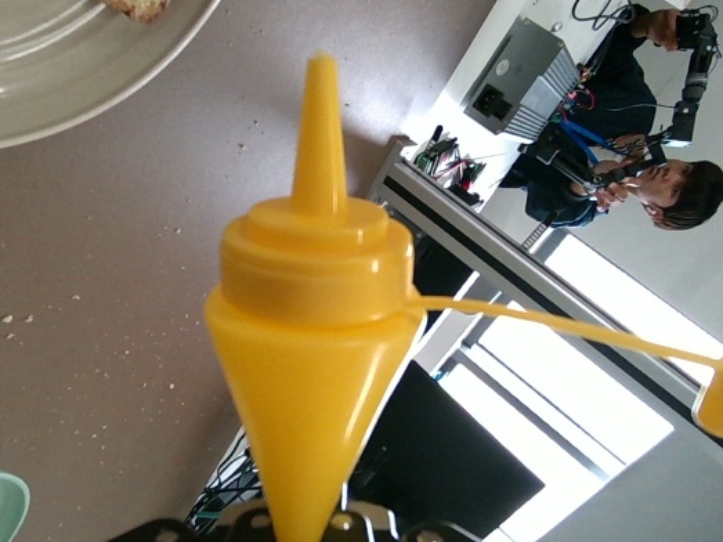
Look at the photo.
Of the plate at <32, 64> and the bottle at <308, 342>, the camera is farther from the plate.
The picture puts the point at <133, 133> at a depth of 10.2 inches.
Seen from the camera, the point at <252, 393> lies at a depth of 4.0 inches.
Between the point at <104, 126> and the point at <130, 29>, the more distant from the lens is the point at <104, 126>.
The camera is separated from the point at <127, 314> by 14.1 inches.
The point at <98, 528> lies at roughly 23.0 inches from the camera.
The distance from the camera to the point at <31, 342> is 11.6 inches.
